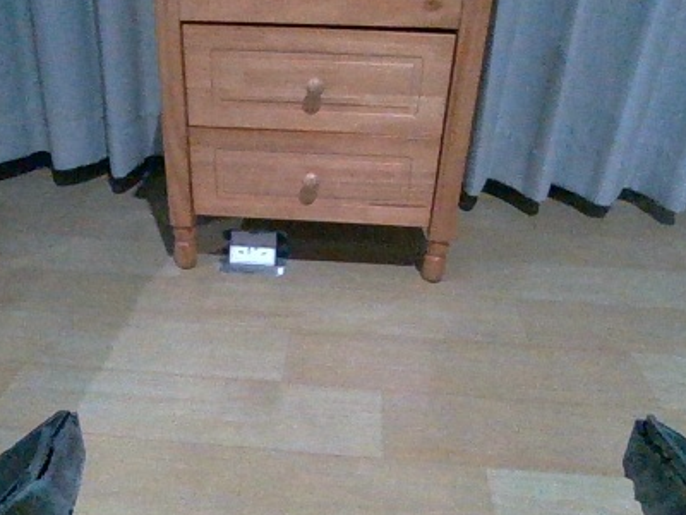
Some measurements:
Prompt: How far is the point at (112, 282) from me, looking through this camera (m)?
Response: 1.106 m

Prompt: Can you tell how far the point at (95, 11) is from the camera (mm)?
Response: 1184 mm

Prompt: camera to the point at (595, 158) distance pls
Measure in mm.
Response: 1297 mm

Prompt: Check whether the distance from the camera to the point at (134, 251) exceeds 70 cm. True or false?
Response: True

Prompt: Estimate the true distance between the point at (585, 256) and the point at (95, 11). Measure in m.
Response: 0.968 m

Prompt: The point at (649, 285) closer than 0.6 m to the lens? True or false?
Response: False

